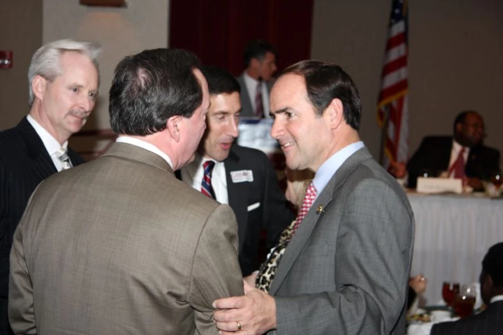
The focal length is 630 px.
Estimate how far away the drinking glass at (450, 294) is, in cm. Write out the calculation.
Edge pixels: (450, 282), (450, 306)
Actual size ≈ 12.2 cm
Size in pixels = 306 − 282 = 24 px
Depth = focal length × actual size / size in pixels = 630 × 12.2 / 24 = 320.2 cm
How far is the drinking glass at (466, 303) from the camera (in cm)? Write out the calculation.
Edge pixels: (466, 284), (461, 318)
Actual size ≈ 15.9 cm
Size in pixels = √((466 − 461)² + (318 − 284)²) = 34 px
Depth = focal length × actual size / size in pixels = 630 × 15.9 / 34 = 294.6 cm
